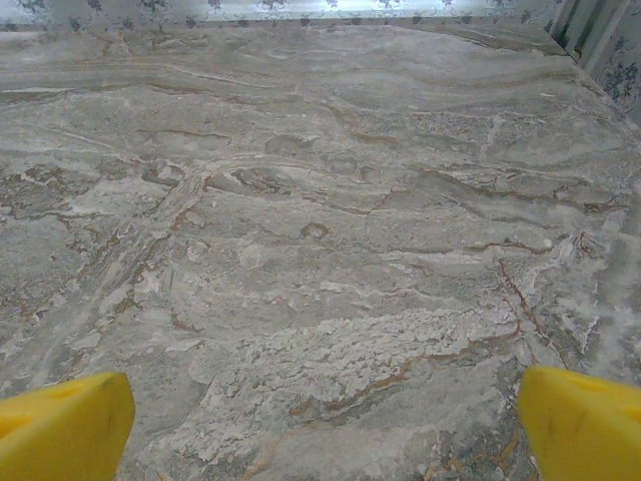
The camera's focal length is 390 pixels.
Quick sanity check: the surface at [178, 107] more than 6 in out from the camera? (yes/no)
Yes
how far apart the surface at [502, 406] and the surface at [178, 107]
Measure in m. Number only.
0.268
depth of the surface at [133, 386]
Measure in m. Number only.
0.159
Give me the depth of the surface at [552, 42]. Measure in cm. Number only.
34.7
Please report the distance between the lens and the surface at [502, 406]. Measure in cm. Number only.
15.2
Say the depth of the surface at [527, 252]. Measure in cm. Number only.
20.1
